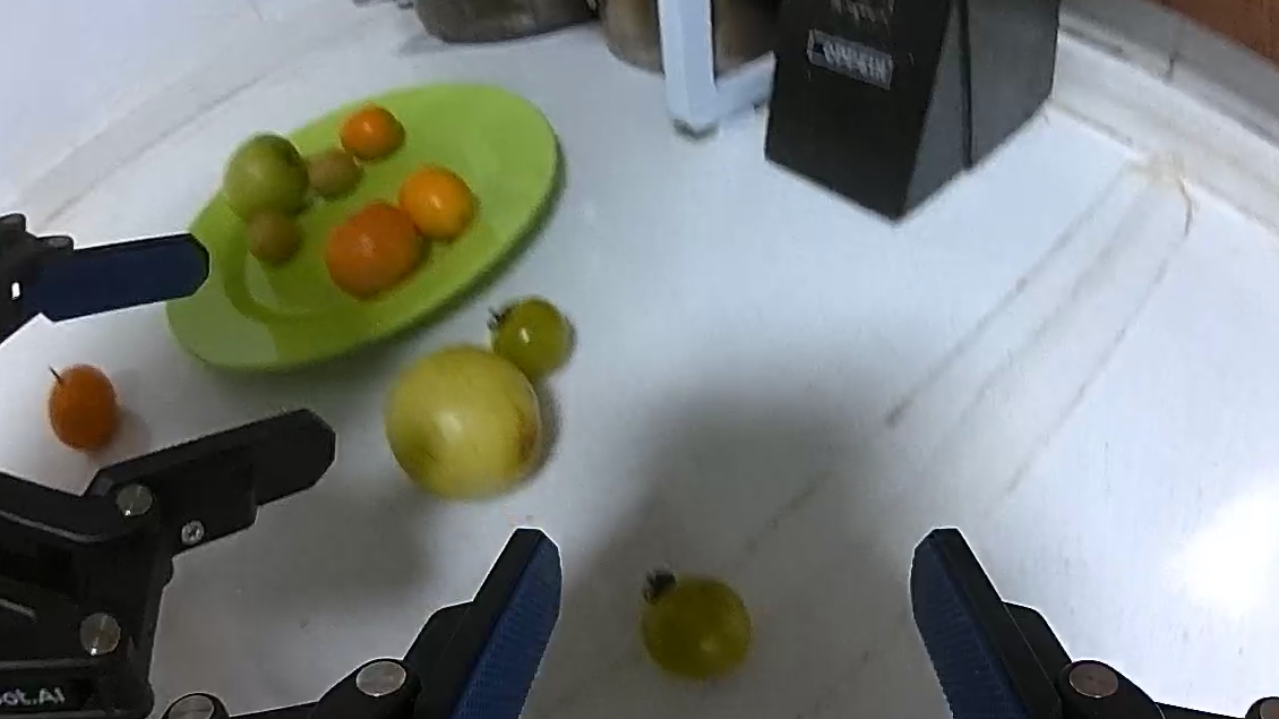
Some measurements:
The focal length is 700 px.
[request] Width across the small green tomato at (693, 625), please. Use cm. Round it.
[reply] around 3 centimeters
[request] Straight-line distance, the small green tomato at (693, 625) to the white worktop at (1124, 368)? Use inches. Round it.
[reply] around 8 inches
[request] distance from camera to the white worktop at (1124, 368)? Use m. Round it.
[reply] around 0.25 meters
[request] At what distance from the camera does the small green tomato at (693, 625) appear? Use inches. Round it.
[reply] around 7 inches
